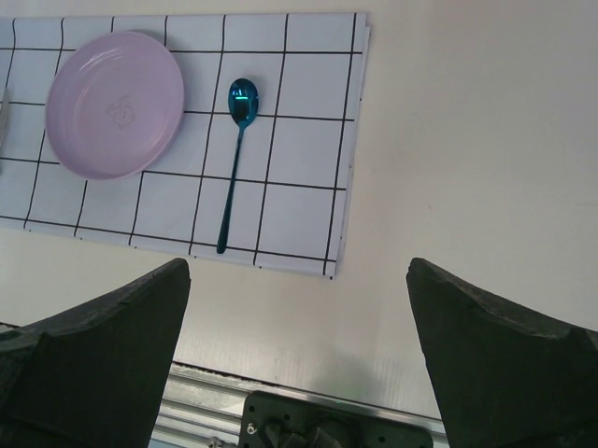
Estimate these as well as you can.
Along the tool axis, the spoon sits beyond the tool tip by 29.4 centimetres.
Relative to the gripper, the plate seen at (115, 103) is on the left.
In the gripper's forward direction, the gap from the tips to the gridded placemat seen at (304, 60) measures 35.0 centimetres.
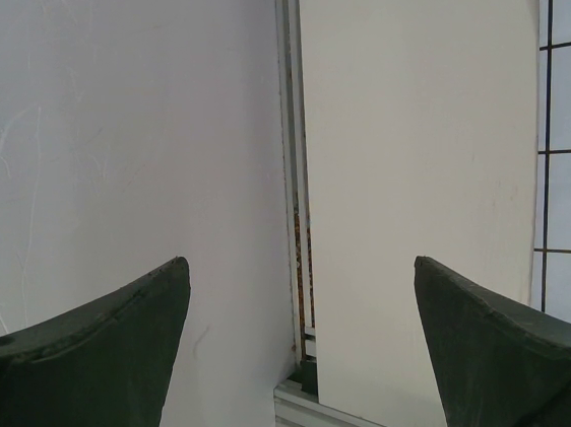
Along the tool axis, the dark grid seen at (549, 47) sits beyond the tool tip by 22.1 centimetres.
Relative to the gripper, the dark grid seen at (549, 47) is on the right.
